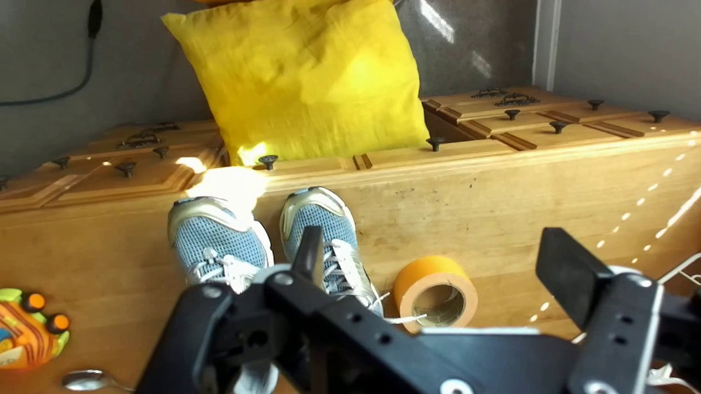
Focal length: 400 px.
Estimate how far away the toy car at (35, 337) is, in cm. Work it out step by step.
Real size ≈ 10.3 cm
Opposite edges: (35, 292), (35, 367)
Size in the image = 367 - 292 = 75 px
Distance from the camera = focal length × real size / size in the image = 400 × 10.3 / 75 = 54.9 cm
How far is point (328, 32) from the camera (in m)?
0.70
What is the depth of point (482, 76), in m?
1.27
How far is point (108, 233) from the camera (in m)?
0.54
